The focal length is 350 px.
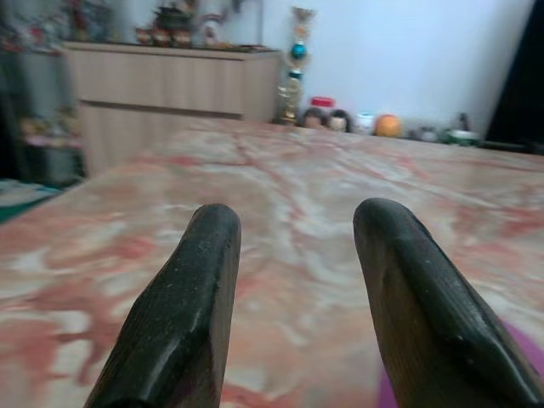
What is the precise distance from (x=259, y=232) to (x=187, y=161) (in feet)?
0.893

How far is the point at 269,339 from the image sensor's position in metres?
0.262

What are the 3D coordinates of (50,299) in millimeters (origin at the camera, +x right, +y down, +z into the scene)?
(-186, 80, 286)

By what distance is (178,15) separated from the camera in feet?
3.425

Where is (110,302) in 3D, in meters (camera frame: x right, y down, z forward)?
(-0.136, 0.082, 0.288)

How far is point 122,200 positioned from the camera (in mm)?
461

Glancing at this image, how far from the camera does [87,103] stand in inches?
43.19

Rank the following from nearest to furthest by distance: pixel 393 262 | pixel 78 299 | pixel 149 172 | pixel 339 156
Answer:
pixel 393 262 → pixel 78 299 → pixel 149 172 → pixel 339 156

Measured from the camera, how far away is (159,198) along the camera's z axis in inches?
18.51

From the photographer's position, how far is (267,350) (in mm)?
253

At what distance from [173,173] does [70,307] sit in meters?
0.304

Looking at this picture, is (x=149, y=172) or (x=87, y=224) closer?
(x=87, y=224)

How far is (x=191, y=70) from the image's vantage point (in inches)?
38.53

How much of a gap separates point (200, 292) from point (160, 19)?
1.186m

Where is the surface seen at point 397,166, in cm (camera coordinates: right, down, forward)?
(24.2, -7.4, 67.0)

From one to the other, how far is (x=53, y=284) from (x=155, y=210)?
15.6 centimetres

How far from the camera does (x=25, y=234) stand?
14.72 inches

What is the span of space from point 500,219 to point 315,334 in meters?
0.363

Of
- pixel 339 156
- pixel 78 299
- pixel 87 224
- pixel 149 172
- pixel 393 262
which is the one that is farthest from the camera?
pixel 339 156

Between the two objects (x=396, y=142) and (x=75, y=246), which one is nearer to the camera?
(x=75, y=246)

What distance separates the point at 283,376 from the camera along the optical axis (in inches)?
9.22

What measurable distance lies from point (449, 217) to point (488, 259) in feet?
0.341

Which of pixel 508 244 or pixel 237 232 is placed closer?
pixel 237 232
